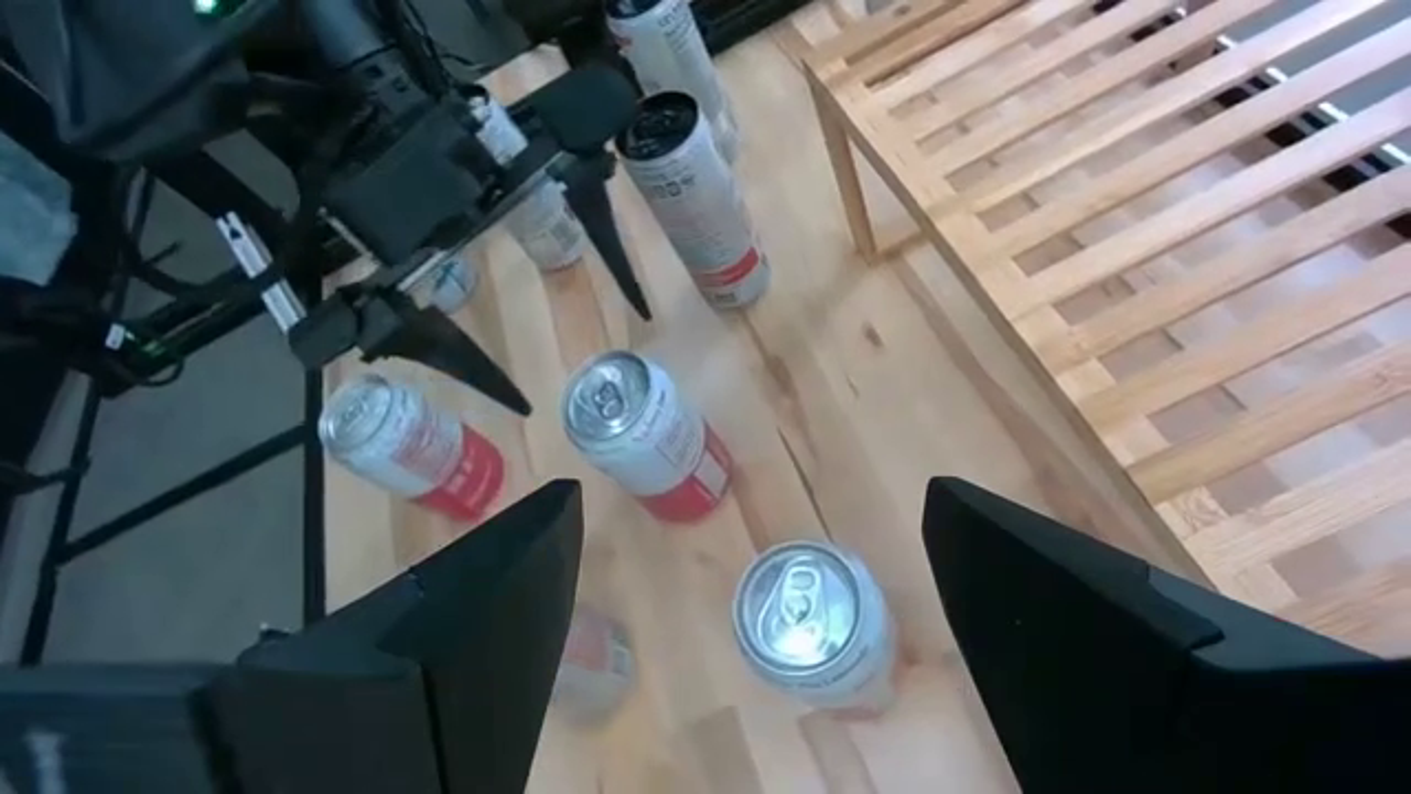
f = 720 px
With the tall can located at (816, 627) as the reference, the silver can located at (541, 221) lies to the left in the picture.
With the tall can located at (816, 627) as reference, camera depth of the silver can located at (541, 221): farther.
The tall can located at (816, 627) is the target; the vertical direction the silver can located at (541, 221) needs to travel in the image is down.
